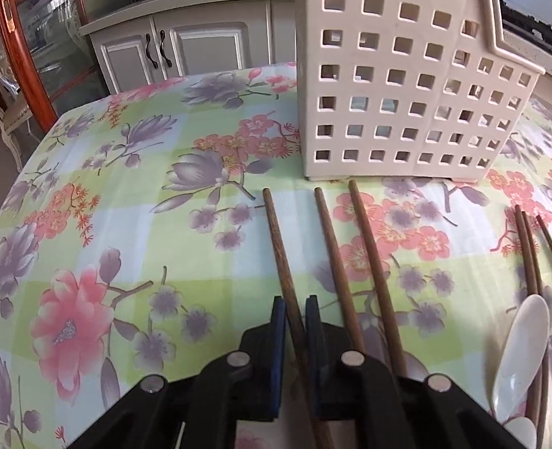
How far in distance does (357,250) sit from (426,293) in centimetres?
4.5

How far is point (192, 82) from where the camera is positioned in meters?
0.291

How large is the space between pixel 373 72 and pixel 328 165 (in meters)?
0.065

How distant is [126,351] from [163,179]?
0.121m

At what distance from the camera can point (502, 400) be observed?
0.086 metres

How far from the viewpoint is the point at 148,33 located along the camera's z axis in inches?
25.26

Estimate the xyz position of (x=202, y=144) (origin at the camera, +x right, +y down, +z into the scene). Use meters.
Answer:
(-0.059, -0.064, 0.213)

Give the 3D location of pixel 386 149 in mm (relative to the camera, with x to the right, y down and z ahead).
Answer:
(65, -45, 154)

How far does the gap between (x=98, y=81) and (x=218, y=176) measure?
133.1cm

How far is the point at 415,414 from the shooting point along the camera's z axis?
56 mm

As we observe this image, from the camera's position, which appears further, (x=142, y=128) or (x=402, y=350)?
(x=142, y=128)

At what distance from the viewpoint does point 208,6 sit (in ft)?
1.727

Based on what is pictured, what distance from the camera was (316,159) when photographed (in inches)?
6.49

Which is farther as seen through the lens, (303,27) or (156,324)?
(156,324)

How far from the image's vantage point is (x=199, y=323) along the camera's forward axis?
12.9 centimetres

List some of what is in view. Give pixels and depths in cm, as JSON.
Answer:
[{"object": "brown wooden chopstick", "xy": [278, 247], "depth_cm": 15.0}, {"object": "floral tablecloth", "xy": [83, 228], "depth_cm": 17.1}, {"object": "cream perforated utensil holder", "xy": [388, 73], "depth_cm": 11.4}]

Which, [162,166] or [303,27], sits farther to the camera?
[162,166]

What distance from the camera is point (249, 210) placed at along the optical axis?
0.169 m
